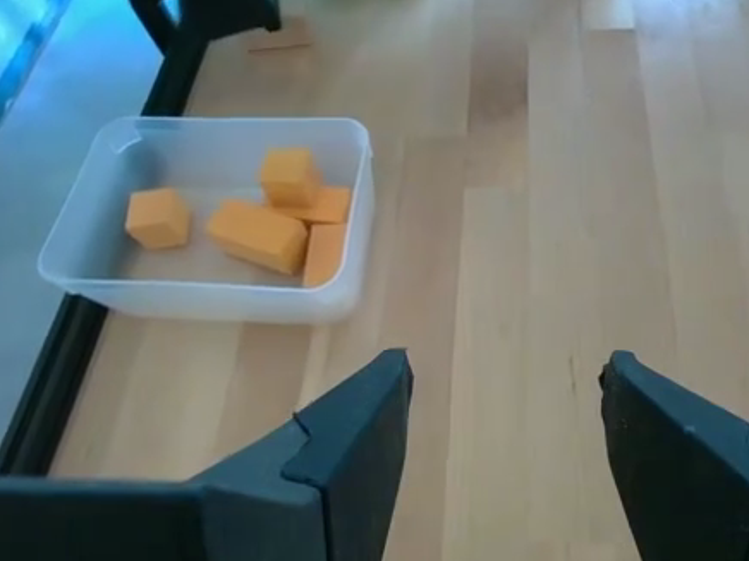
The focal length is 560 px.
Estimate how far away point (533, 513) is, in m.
0.31
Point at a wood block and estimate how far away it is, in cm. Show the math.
Location: (287, 172)
Endpoints: (260, 177), (320, 177)
Size in the image = 320 - 260 = 60 px
Physical size ≈ 4.0 cm
Distance from the camera = focal length × physical size / size in the image = 560 × 4.0 / 60 = 37.3 cm
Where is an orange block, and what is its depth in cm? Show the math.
Location: (261, 237)
Endpoints: (211, 219), (304, 250)
Size in the image = √((304 - 211)² + (250 - 219)²) = 98 px
Physical size ≈ 6.9 cm
Distance from the camera = focal length × physical size / size in the image = 560 × 6.9 / 98 = 39.4 cm
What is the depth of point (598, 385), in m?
0.34
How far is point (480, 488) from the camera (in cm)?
31.6
